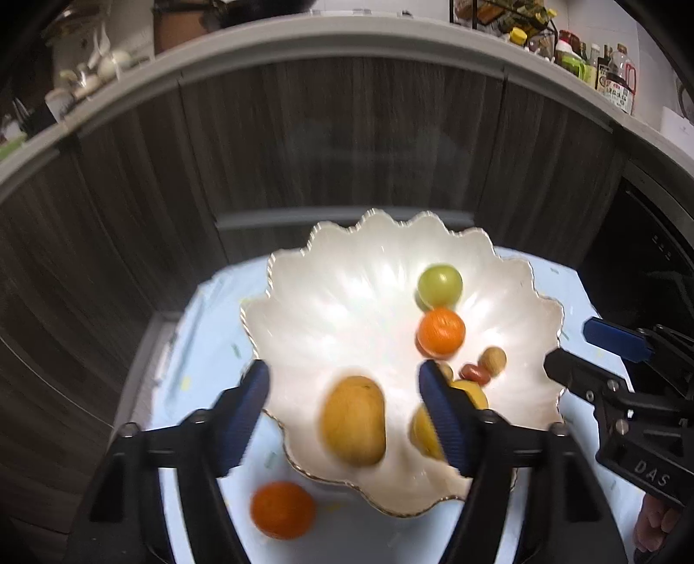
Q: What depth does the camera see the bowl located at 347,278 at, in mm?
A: 283 mm
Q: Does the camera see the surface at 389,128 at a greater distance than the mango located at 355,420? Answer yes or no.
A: yes
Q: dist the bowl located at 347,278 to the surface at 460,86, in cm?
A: 39.6 cm
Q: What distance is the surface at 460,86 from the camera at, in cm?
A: 32.3 cm
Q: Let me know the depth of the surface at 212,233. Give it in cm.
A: 55.9 cm
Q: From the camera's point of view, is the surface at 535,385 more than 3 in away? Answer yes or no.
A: yes
